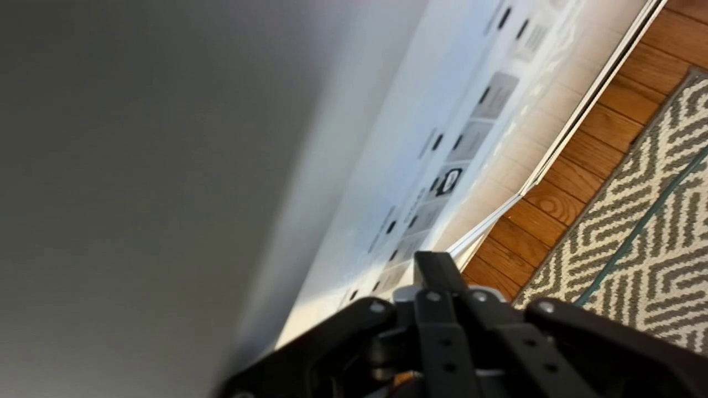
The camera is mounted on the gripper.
Depth difference? the dishwasher control panel @ (409, 177) vs. pixel (559, 356).
=> around 2.1 inches
the depth at pixel (593, 279)?
=> around 31.1 inches
Estimate the camera's range to pixel (465, 120).
=> around 5.6 inches
Please verify whether the lens is less than 43 inches from pixel (652, 158). Reply YES or NO.
=> YES
Depth to pixel (649, 139), please.
=> around 27.9 inches
Depth reading at pixel (650, 327)?
=> around 3.9 inches
Give the depth of pixel (569, 127) relative to the camera.
=> around 23.3 inches
